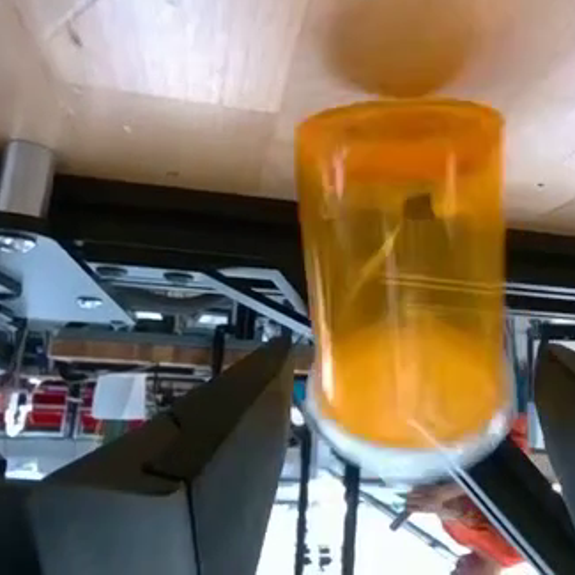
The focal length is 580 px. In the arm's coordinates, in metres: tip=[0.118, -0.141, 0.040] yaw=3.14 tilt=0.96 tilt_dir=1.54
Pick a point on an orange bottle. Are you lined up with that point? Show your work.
Orange bottle: pixel (400, 275)
Spot straight below the gripper: (408, 340)
Gap right in the picture ~ -0.002 m
Gap up in the picture ~ 0.002 m
Picture right, in the arm's axes = (cos(yaw), sin(yaw)) = (cos(3.14), sin(3.14)) = (-1.000, 0.002)
Picture up, in the arm's axes = (-sin(yaw), cos(yaw)) = (-0.002, -1.000)
Move = gap right * picture right + gap up * picture up = -0.002 * (-1.000, 0.002) + 0.002 * (-0.002, -1.000) = (0.002, -0.002) m
New position = tip + move = (0.118, -0.141) + (0.002, -0.002) = (0.120, -0.143) m
Distance to move = sqrt(0.002**2 + (-0.002)**2) = 0.003 m
Lined up (within 0.02 m)? 0.003 < 0.02, so yes
